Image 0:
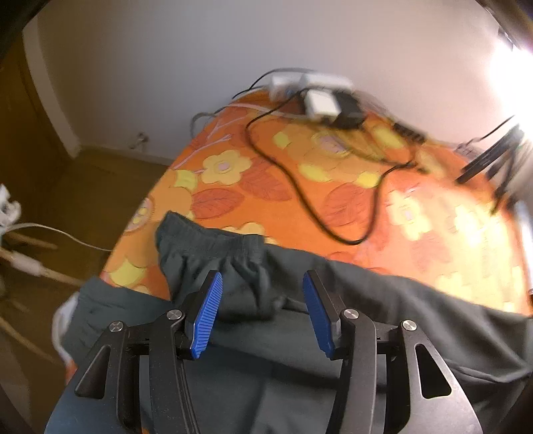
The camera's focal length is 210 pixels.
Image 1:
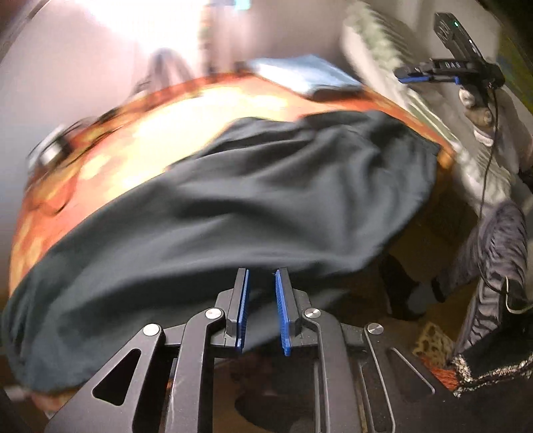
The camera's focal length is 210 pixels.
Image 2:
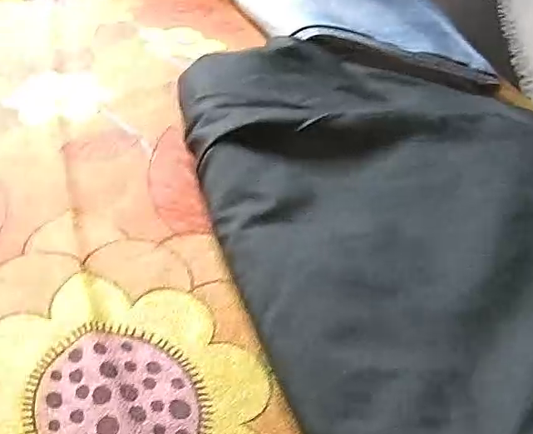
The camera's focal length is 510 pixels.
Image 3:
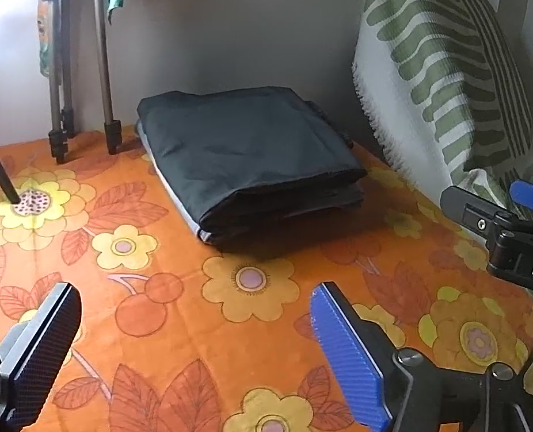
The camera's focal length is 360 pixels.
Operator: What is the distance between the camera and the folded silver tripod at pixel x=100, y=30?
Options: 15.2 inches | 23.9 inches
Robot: 15.2 inches
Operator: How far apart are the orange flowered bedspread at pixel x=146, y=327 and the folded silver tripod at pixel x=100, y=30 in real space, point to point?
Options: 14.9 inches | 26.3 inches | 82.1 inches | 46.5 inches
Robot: 14.9 inches
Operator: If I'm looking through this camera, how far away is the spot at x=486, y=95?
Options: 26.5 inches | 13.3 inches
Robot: 26.5 inches
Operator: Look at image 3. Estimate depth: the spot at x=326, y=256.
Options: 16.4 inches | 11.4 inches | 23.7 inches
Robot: 16.4 inches
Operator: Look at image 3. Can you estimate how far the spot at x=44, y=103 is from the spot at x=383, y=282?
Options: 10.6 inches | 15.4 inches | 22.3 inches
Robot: 22.3 inches
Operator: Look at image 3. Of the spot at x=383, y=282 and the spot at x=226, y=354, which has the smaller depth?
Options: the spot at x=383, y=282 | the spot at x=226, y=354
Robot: the spot at x=226, y=354
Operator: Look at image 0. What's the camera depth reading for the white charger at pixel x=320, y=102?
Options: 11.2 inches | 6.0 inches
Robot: 11.2 inches
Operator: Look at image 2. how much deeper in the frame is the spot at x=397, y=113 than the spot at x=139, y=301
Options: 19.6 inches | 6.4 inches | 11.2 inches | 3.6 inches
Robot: 3.6 inches
